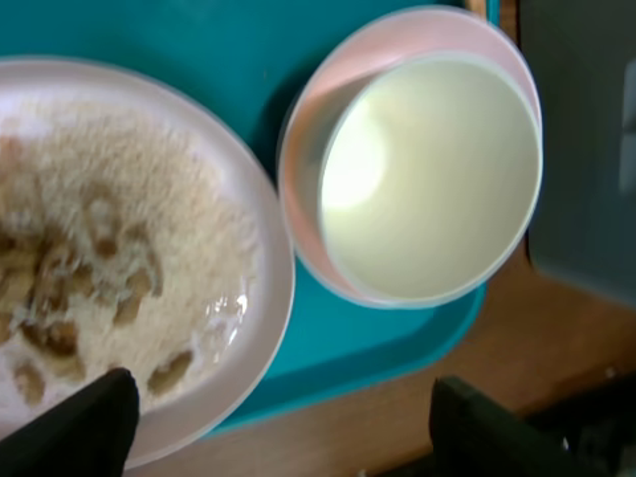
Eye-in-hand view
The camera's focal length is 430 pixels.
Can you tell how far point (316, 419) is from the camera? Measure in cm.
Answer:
26.6
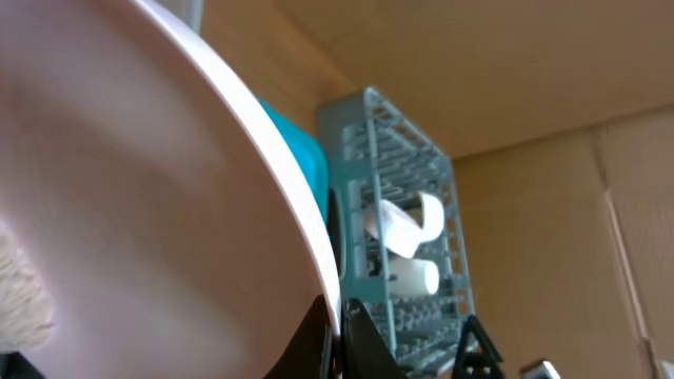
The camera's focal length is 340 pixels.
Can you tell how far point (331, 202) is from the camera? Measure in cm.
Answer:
56.8
